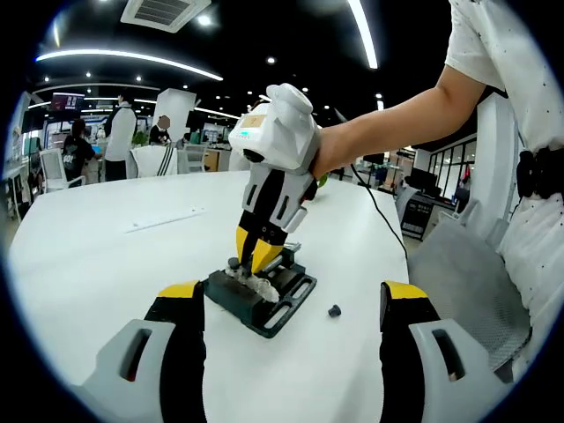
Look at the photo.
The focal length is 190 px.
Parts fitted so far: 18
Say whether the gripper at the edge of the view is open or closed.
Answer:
It is open.
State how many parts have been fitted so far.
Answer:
18 parts have been fitted so far.
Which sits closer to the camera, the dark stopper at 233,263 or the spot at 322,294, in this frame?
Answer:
the dark stopper at 233,263
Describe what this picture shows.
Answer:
A person's arm holds a white and black hand-held device with yellow tips over a black fixture on a white table, in a busy indoor space with people in the background.
